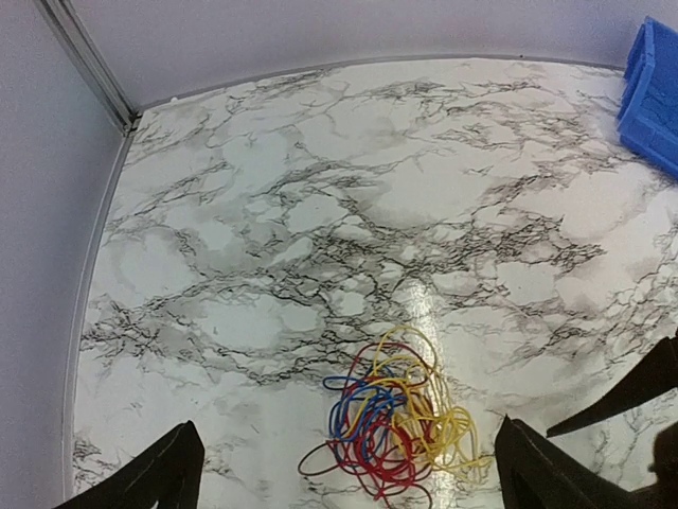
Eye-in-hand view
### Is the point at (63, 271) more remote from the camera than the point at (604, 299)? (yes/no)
yes

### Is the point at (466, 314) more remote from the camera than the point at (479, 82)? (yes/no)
no

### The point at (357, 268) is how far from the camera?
30.9 centimetres

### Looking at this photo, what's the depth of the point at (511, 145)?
35.5 centimetres

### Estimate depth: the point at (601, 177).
32.7 centimetres

